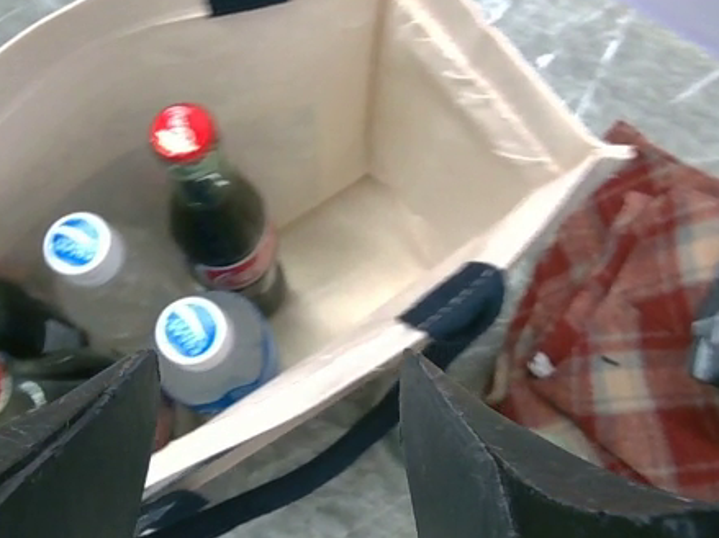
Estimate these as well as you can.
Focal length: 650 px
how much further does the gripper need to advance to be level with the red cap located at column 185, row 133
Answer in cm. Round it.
about 13 centimetres
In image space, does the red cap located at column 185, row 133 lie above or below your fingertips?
above
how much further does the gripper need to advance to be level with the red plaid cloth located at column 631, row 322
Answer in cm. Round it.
about 19 centimetres
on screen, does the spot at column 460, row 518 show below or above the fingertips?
below
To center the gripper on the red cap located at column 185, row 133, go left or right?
left
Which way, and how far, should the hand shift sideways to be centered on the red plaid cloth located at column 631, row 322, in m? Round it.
0.24 metres right
